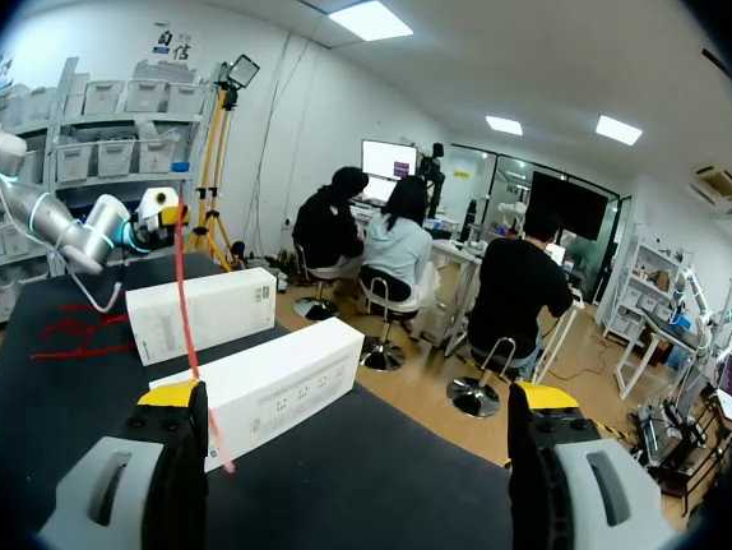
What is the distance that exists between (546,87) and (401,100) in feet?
7.933

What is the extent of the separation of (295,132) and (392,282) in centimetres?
219.9

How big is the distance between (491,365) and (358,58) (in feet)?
11.560

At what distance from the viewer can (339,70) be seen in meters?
2.620

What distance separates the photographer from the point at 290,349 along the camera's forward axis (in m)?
0.307

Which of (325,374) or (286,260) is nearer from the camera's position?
(325,374)

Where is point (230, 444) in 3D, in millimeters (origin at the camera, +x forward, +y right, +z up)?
(224, -147, -187)

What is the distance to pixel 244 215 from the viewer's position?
2494 millimetres

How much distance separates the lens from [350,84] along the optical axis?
9.285ft

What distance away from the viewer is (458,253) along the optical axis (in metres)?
1.670

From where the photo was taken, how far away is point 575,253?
4.021m

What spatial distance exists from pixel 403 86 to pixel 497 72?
1693 millimetres

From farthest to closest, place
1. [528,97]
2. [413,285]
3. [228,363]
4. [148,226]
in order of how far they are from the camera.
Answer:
[528,97], [413,285], [148,226], [228,363]

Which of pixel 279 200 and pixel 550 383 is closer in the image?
pixel 550 383

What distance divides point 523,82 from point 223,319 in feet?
10.969

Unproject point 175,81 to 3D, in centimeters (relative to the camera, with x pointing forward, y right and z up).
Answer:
(137.8, -159.9, 163.3)

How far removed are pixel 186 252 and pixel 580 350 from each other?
392.4 cm

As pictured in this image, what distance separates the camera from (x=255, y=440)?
0.257m

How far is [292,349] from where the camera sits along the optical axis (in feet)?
1.012

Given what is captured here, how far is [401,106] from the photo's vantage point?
12.258 feet

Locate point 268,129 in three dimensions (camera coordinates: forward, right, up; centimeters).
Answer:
(231.8, -98.5, 147.7)

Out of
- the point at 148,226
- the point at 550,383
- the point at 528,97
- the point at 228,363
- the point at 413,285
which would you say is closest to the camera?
the point at 228,363

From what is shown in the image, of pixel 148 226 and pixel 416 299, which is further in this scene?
pixel 416 299
